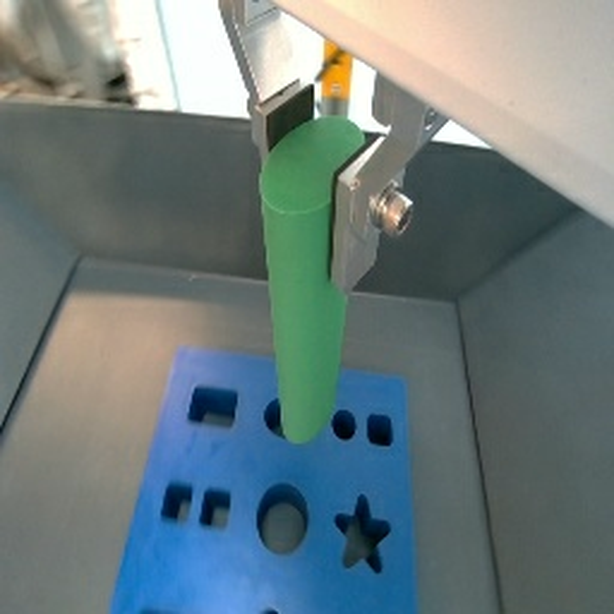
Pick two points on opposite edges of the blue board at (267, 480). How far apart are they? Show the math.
Physical span ≈ 22.6 cm
Endpoints: (145, 480), (408, 480)
Apparent span = 408 - 145 = 263 px
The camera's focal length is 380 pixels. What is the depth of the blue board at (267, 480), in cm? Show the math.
Distance from the camera = focal length · physical span / apparent span = 380 · 22.6 / 263 = 32.7 cm
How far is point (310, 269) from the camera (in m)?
0.136
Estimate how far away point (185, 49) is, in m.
0.429
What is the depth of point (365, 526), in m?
0.327
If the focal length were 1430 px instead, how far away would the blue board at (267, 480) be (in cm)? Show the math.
Distance from the camera = focal length · physical span / apparent span = 1430 · 22.6 / 263 = 122.9 cm
